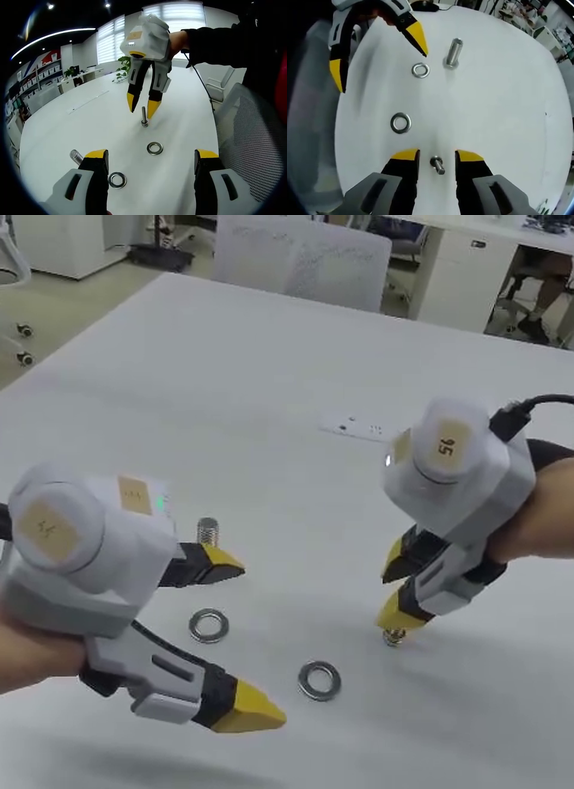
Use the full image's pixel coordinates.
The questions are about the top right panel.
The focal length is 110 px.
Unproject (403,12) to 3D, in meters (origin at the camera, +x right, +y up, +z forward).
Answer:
(-0.036, 0.124, 0.099)

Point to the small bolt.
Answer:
(438, 164)

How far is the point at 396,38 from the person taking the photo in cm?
23.1

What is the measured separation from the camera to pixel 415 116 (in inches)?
7.29

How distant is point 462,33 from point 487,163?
0.333 metres

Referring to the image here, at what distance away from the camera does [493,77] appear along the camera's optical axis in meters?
0.218

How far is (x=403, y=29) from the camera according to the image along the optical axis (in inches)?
4.39

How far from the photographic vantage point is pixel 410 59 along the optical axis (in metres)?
0.215

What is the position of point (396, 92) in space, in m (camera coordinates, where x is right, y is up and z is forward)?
(-0.063, 0.026, 0.194)

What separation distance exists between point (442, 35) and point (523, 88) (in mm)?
267

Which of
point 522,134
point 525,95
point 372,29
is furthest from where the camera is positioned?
point 372,29

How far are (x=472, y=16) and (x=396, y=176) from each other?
0.500 m

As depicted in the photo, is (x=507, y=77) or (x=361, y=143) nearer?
(x=361, y=143)

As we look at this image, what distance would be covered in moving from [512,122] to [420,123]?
0.199 m

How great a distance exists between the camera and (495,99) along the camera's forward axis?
0.204m

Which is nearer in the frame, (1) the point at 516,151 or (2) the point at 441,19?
(1) the point at 516,151

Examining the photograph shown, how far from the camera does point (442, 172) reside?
0.367ft

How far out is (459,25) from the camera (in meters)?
0.264
